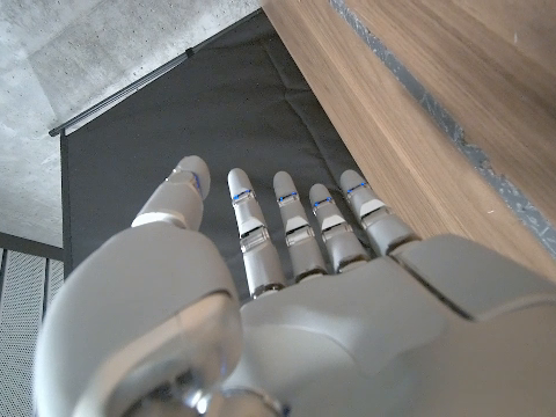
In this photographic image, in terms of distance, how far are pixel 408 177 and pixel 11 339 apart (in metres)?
1.609

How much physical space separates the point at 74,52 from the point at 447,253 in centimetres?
110.1

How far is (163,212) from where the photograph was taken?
0.083 metres

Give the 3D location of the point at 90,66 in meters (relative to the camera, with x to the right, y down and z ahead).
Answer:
(-0.622, -0.432, 0.841)

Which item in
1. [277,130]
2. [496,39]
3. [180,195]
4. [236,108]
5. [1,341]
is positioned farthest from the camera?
[1,341]

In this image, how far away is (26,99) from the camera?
83.8 cm

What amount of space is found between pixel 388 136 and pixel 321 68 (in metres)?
0.237

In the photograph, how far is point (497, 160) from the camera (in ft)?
0.609

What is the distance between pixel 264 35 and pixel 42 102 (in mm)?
788

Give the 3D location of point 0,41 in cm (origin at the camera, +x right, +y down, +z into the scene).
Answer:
(-79.2, -43.8, 71.4)

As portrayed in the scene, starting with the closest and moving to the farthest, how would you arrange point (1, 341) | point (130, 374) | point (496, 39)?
point (130, 374) < point (496, 39) < point (1, 341)

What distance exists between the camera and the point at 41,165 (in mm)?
1025

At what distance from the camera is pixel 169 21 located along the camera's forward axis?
833 millimetres

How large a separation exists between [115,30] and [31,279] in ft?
3.892

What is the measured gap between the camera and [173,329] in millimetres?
45

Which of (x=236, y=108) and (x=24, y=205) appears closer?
(x=236, y=108)

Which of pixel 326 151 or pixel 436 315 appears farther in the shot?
pixel 326 151

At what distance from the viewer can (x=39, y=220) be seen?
1.235m

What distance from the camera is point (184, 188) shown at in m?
0.099

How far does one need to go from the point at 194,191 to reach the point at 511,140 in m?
0.194

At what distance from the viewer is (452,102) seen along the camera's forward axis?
20.4cm

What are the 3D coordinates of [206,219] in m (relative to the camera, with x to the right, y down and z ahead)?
(-0.173, 0.025, 0.614)
